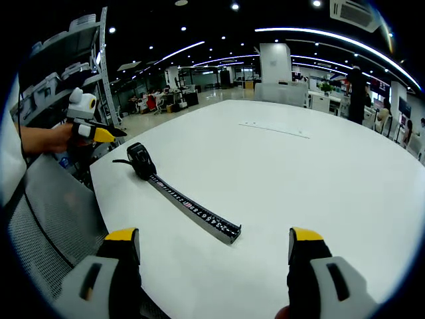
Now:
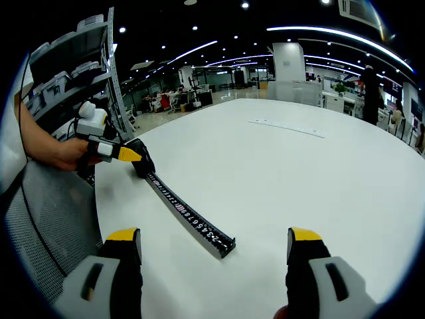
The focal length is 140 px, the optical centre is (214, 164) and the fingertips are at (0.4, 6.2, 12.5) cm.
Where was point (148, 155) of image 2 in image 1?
[149, 158]
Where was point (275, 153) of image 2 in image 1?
[267, 153]
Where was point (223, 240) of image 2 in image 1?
[231, 228]
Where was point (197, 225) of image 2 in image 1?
[206, 218]
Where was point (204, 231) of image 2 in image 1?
[213, 223]
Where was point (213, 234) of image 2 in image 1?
[221, 225]
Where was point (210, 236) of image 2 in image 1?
[219, 226]
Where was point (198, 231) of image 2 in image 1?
[208, 223]
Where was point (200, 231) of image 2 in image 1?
[210, 223]
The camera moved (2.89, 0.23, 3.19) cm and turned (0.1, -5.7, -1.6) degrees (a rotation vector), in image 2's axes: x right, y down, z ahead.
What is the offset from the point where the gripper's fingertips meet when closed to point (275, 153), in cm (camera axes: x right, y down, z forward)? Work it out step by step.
Match in image 1: (267, 153)
Lens distortion: small
Without the rotation = (267, 153) rotated by (-0.1, 5.7, 1.6) degrees = (284, 155)
Parallax in x = 284 - 275 = 9 px, too small to triangulate
Estimated depth ≈ 31.6 cm
Right of the camera ≈ 14.7 cm
Down from the camera ≈ -2.7 cm
From the fingertips = (right, down, depth) - fingertips = (14.7, -2.7, 31.6) - (0.4, 6.2, 12.5) = (14.3, -8.9, 19.1) cm
Between the fingers? no
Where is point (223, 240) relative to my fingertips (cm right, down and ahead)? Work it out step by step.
Match in image 1: (231, 228)
Lens distortion: significant, but it mostly cancels in the depth
Without the rotation = (231, 228) rotated by (-0.1, 5.7, 1.6) degrees = (244, 230)
Parallax in x = 244 - 223 = 21 px
Pixels from centre = 244 - 214 = 30 px
Depth = (focal length · move right - pixels from centre · move ahead) / parallax = (140 · 2.89 - 30 · 3.19) / 21 = (404.6 - 95.7) / 21 = 308.9 / 21 = 14.7 cm
Right of the camera ≈ 1.0 cm
Down from the camera ≈ 8.9 cm
From the fingertips = (right, down, depth) - fingertips = (1.0, 8.9, 14.7) - (0.4, 6.2, 12.5) = (0.6, 2.7, 2.2) cm
Between the fingers? no
